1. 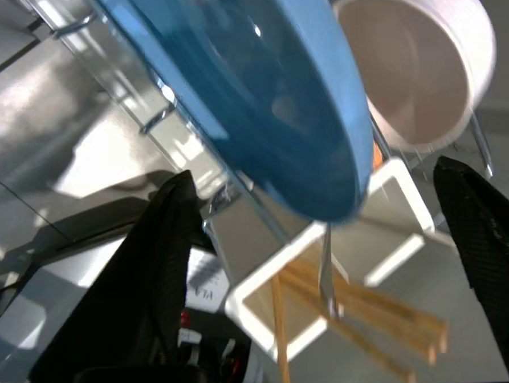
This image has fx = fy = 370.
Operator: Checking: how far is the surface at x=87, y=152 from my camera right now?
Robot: 73.6 cm from the camera.
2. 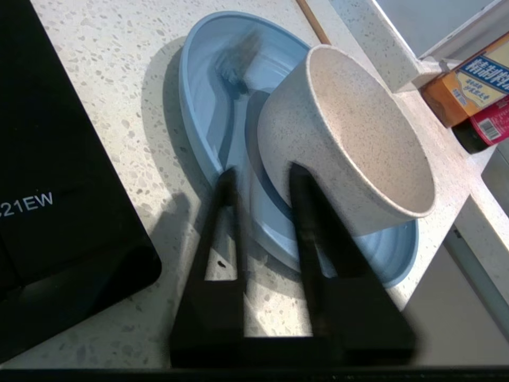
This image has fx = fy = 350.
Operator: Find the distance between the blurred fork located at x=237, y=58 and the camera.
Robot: About 23.3 cm.
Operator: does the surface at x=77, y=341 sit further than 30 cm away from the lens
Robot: No
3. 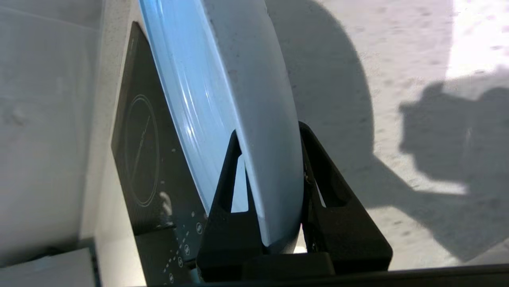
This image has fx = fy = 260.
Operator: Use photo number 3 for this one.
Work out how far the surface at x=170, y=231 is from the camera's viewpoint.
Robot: Somewhere near 35.4 cm.
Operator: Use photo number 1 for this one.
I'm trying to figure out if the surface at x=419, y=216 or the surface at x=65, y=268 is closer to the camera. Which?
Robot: The closer one is the surface at x=419, y=216.
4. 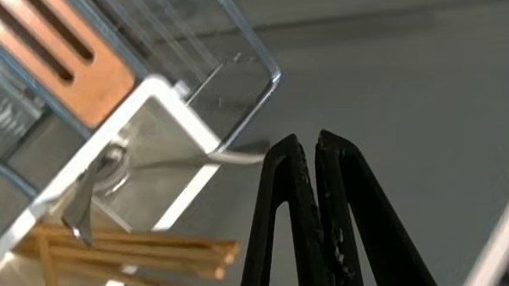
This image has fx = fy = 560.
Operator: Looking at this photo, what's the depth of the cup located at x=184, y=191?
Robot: I'd estimate 36.3 cm.
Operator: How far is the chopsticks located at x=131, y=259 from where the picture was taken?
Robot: Depth: 33.2 cm.
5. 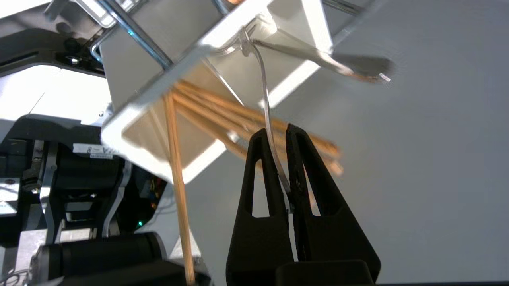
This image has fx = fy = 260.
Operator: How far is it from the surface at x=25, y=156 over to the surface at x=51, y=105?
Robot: It's about 14.8 cm.
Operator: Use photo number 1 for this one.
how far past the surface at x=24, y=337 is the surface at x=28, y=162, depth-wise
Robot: Approximately 15.6 cm.
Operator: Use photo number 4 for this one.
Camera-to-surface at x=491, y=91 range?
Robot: Close to 30.8 cm.
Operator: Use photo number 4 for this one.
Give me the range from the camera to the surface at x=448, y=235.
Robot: I'd estimate 26.5 cm.
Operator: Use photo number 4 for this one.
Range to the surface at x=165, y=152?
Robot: 38.8 cm or so.
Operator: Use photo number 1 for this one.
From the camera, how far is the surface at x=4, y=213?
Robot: The depth is 72.5 cm.
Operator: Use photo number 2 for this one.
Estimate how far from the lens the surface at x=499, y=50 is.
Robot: About 46.9 cm.
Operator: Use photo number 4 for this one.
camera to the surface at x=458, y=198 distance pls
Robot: Close to 27.5 cm.
